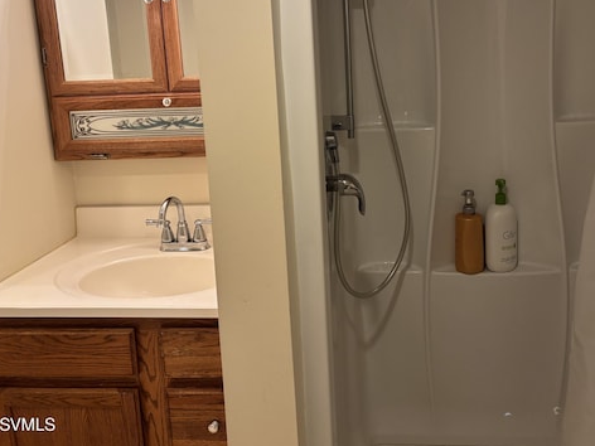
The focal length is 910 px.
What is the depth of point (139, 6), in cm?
221.7
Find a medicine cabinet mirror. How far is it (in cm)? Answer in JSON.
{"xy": [115, 25], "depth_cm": 223.2}
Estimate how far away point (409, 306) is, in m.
2.350
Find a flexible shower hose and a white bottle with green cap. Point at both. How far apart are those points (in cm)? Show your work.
Flexible shower hose: at (398, 170), depth ≈ 228.5 cm
White bottle with green cap: at (501, 233), depth ≈ 228.4 cm
Gap in the image plane ≈ 30.1 cm
Depth gap = 228.5 - 228.4 = 0.1 cm
Distance = sqrt(gap in the image plane^2 + depth gap^2) = sqrt(30.1^2 + 0.1^2) = 30.1 cm
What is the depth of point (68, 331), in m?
1.944
